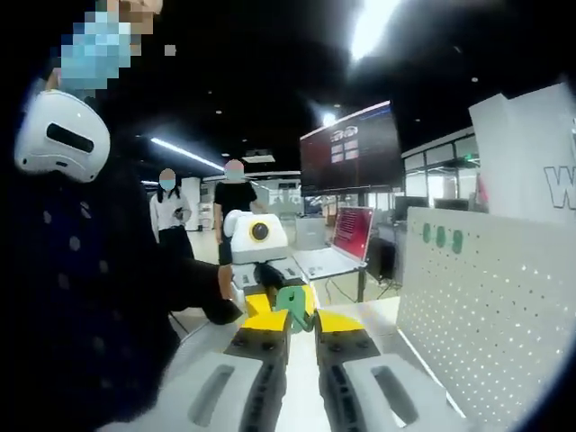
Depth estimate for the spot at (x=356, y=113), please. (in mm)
683 millimetres
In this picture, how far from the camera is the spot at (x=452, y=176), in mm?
2920 millimetres
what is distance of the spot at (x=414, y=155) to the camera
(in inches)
157.3 inches
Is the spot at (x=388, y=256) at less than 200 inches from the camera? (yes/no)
yes
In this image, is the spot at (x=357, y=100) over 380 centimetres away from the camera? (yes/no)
no
